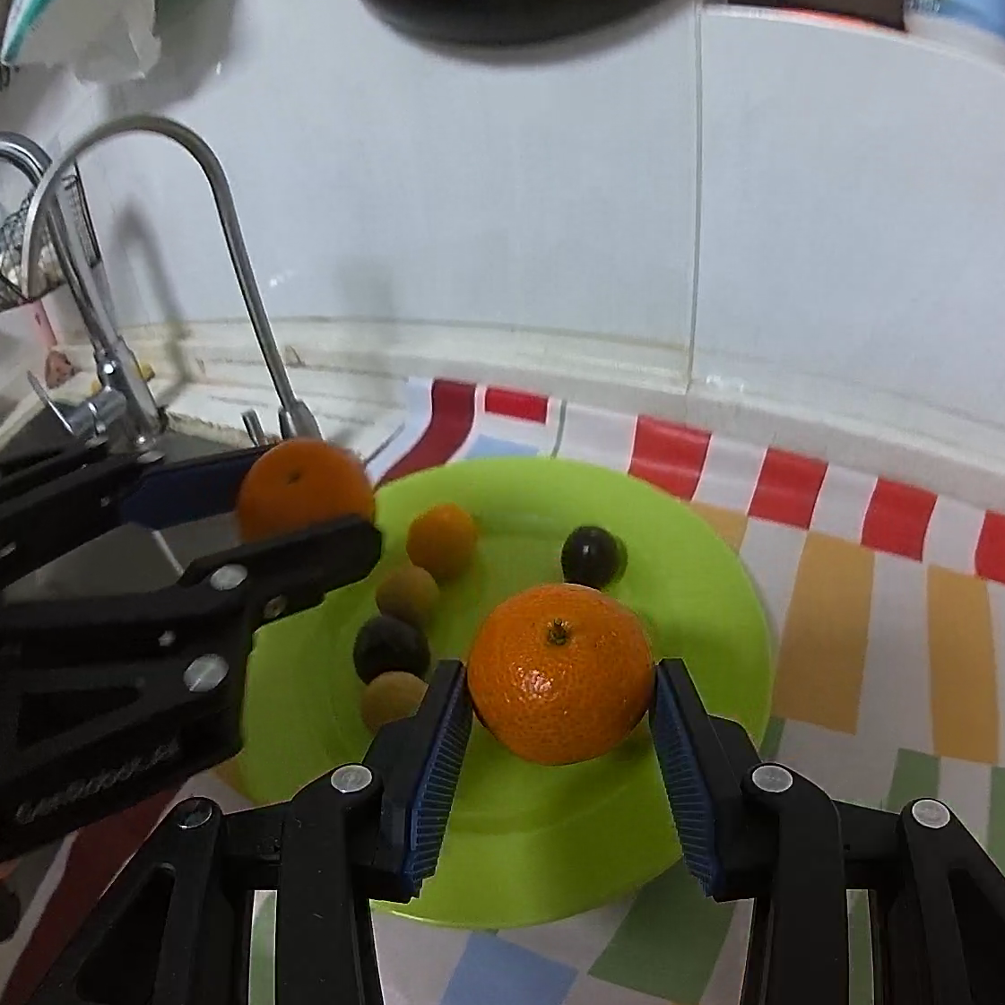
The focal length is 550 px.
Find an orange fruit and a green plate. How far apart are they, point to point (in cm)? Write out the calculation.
Orange fruit: pixel (559, 663), depth ≈ 9.8 cm
Green plate: pixel (540, 842), depth ≈ 15.7 cm
Gap across the image ≈ 7.6 cm
Depth gap = 15.7 - 9.8 = 5.9 cm
Straight-line distance = √(gap across the image² + depth gap²) = √(7.6² + 5.9²) = 9.6 cm
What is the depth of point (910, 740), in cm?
17.6
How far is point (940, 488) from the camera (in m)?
0.248
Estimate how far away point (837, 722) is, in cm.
18.8
